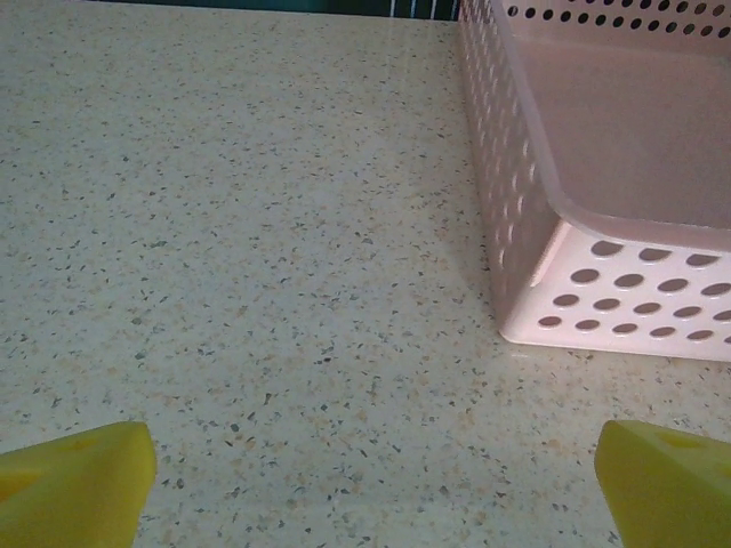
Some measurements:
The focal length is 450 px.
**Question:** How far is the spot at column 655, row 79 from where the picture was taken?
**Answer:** Maybe 339 millimetres.

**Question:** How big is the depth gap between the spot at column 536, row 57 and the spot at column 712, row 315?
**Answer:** Approximately 194 millimetres.

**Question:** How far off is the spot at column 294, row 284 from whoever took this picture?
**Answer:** I'd say 204 millimetres.

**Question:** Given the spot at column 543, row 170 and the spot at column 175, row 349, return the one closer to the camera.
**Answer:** It looks like the spot at column 543, row 170 is nearer.

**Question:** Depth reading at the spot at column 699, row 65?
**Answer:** It's 358 millimetres away.

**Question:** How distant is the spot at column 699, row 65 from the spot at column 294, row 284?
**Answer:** Somewhere around 382 millimetres.

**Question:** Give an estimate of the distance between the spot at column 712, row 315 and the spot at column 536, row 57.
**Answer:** It's about 270 millimetres.

